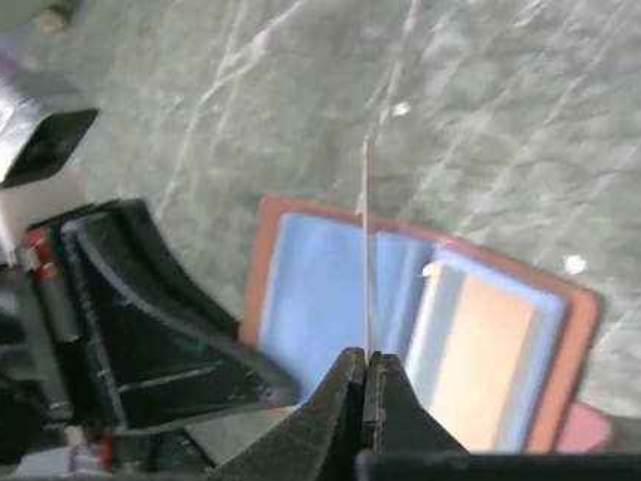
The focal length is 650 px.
Query: Is it point column 62, row 218 or point column 338, row 424 that's farther from the camera?
Result: Point column 62, row 218 is farther.
Query: Which is nearer to us in this shot, point column 144, row 320 or point column 248, row 477?
Result: Point column 248, row 477 is nearer the lens.
Query: Point column 490, row 73 is how far from the camera? Use cm.
Result: About 26.4 centimeters.
Query: distance from camera to point column 33, row 82? Use cm.
Result: Approximately 28.1 centimeters.
Query: Any idea how far point column 144, row 320 is from point column 33, row 82? Use cm.
Result: They're about 10.7 centimeters apart.
Query: How far away does point column 480, row 208 sit from the point where this was shot? Use cm.
Result: Depth: 26.9 centimeters.
